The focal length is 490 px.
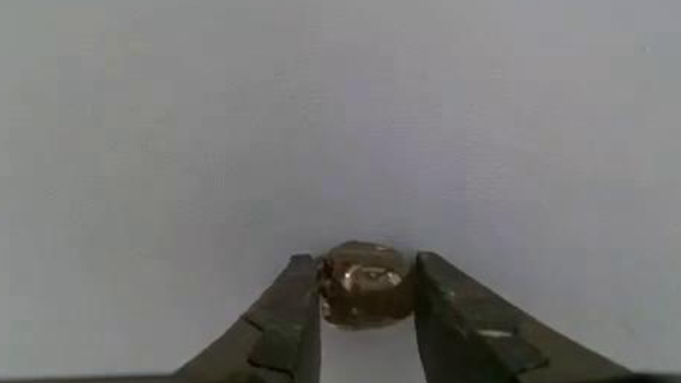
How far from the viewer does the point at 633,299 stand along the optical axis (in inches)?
4.18

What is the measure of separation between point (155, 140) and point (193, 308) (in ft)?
0.126

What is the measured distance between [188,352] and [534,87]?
0.311 ft

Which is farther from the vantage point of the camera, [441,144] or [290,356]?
[441,144]

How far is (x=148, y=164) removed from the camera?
0.104 metres

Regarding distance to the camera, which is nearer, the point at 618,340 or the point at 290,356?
the point at 290,356

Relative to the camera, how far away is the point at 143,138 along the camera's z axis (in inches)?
4.09

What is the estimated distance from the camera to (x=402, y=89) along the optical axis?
10.1cm

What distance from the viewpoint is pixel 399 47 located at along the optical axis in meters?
0.100

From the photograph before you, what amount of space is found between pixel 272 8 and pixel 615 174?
3.09 inches

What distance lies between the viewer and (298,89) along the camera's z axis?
0.102 metres

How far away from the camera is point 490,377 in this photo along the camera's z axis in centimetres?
6.6

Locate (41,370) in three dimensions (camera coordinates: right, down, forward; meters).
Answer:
(-0.072, 0.043, 0.111)

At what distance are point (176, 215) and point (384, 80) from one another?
0.175ft

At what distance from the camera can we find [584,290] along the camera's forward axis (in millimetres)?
106

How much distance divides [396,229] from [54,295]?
0.262ft

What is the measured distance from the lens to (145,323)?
0.109 m

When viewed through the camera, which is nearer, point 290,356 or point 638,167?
point 290,356

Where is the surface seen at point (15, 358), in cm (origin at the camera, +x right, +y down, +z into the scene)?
(-7.8, 4.0, 11.1)

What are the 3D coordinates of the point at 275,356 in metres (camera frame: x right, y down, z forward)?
(-0.008, 0.022, 0.062)
